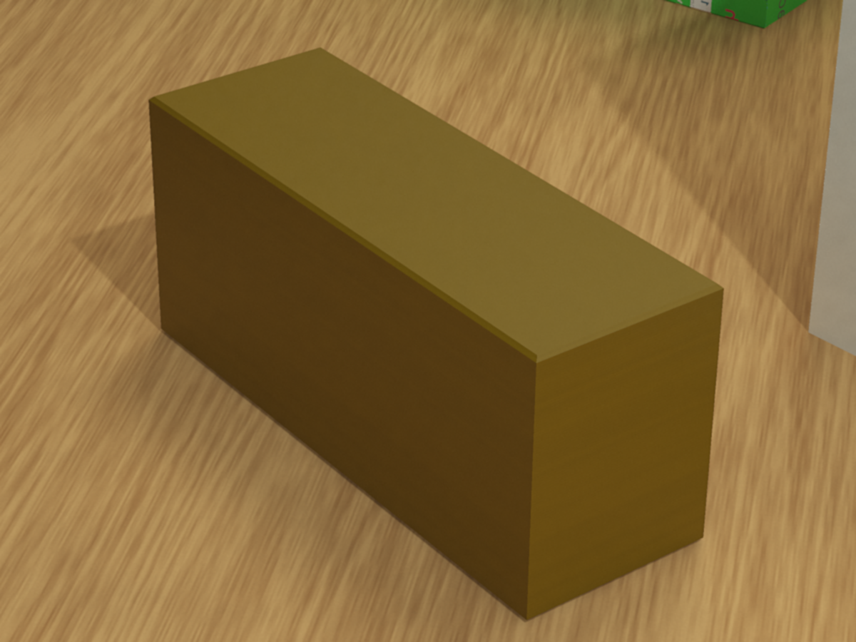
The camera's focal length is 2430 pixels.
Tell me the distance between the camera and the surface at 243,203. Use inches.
20.4 inches.

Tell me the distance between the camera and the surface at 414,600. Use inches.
19.0 inches.

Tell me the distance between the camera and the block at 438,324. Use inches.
18.5 inches.

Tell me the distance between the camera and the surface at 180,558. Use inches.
19.4 inches.

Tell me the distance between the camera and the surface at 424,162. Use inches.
20.2 inches.

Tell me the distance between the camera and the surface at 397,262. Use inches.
18.7 inches.

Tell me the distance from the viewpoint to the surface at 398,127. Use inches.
20.7 inches.

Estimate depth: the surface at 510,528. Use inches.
18.5 inches.

